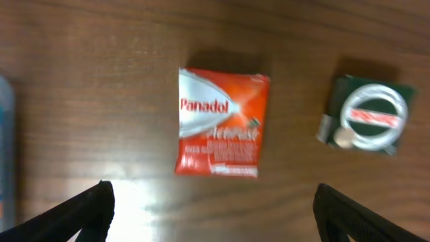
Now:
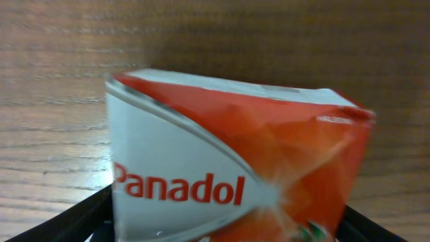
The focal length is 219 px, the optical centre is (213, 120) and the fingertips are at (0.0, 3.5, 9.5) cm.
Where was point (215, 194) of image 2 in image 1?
[218, 108]
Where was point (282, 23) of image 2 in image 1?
[236, 49]
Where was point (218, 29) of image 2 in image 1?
[212, 52]
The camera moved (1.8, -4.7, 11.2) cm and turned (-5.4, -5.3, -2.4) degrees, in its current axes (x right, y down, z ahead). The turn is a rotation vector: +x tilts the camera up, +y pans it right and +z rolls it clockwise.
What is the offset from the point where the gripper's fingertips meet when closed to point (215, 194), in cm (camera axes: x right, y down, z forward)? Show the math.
Same point in image 1: (218, 108)
Lens distortion: small
With the camera's turn undone = (218, 108) rotated by (5.4, 5.3, 2.4) degrees = (239, 88)
Parallax in y = 88 - 194 = -106 px
Pixels from centre = 88 - 120 = -32 px
Depth = (focal length × move down - pixels from centre × move ahead) / parallax = (219 × (-4.7) - (-32) × 11.2) / (-106) = (-1029.3 - (-358.4)) / (-106) = -670.9 / (-106) = 6.3 cm
Right of the camera = (x - centre x) × depth / focal length = (215 - 213) × 6.3 / 219 = 0.1 cm
Down from the camera = (y - centre y) × depth / focal length = (194 - 120) × 6.3 / 219 = 2.1 cm
Offset = (right, down, depth) - fingertips = (0.1, 2.1, 6.3) - (0.0, 3.5, 9.5) = (0.1, -1.4, -3.2) cm
Would the fingertips close on that exact spot? no
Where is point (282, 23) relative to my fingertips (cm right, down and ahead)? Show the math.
Same point in image 1: (236, 49)
Lens distortion: small
With the camera's turn undone = (236, 49) rotated by (5.4, 5.3, 2.4) degrees = (262, 26)
Parallax in x = 262 - 282 = -20 px
Pixels from centre = 262 - 213 = 49 px
Depth = (focal length × move right - pixels from centre × move ahead) / parallax = (219 × 1.8 - 49 × 11.2) / (-20) = (394.2 - 548.8) / (-20) = -154.6 / (-20) = 7.7 cm
Right of the camera = (x - centre x) × depth / focal length = (282 - 213) × 7.7 / 219 = 2.4 cm
Down from the camera = (y - centre y) × depth / focal length = (23 - 120) × 7.7 / 219 = -3.4 cm
Offset = (right, down, depth) - fingertips = (2.4, -3.4, 7.7) - (0.0, 3.5, 9.5) = (2.4, -6.9, -1.8) cm
Would the fingertips close on that exact spot? no
